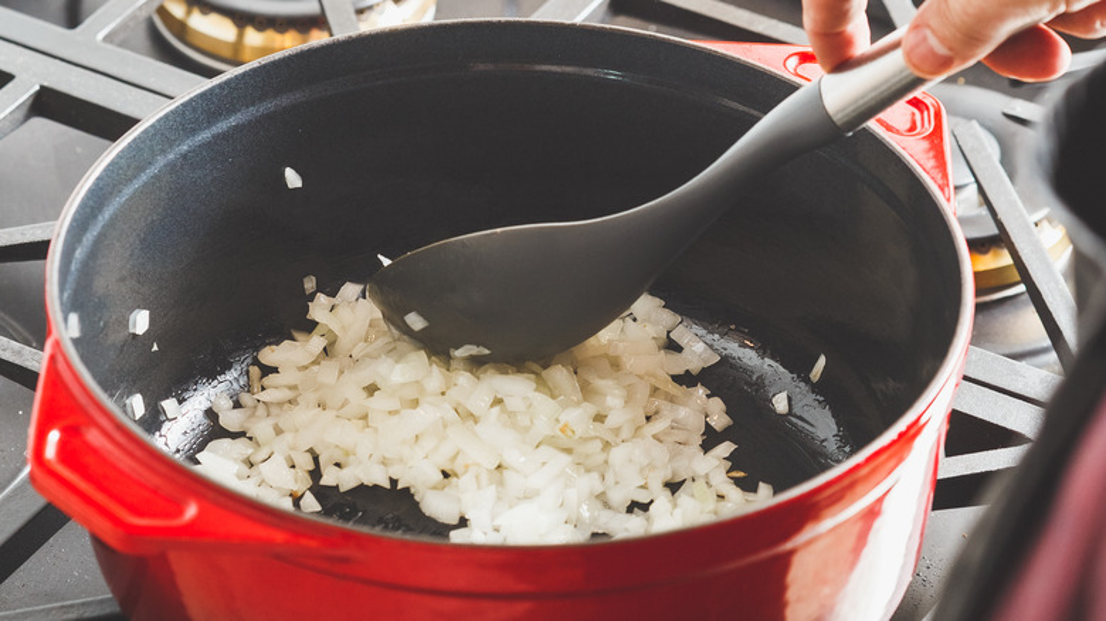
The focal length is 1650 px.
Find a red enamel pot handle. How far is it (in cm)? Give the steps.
Location: (139, 470)
Edge pixels: (31, 421), (332, 549)
Span in pixels = sqrt((332 - 31)**2 + (549 - 421)**2) = 327 px
Real span ~ 8.1 cm
Depth = focal length * real span / span in pixels = 1650 * 8.1 / 327 = 40.9 cm
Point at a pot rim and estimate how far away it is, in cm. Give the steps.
Location: (316, 522)
Edge pixels: (47, 281), (969, 331)
Span in pixels = sqrt((969 - 47)**2 + (331 - 281)**2) = 923 px
Real span ~ 23.6 cm
Depth = focal length * real span / span in pixels = 1650 * 23.6 / 923 = 42.2 cm
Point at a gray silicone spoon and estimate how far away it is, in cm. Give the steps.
Location: (599, 251)
Edge pixels: (416, 336), (918, 77)
Span in pixels = sqrt((918 - 416)**2 + (336 - 77)**2) = 565 px
Real span ~ 18.4 cm
Depth = focal length * real span / span in pixels = 1650 * 18.4 / 565 = 53.7 cm
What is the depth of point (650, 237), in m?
0.530
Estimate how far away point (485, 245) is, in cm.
54.0
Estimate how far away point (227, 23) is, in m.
0.642
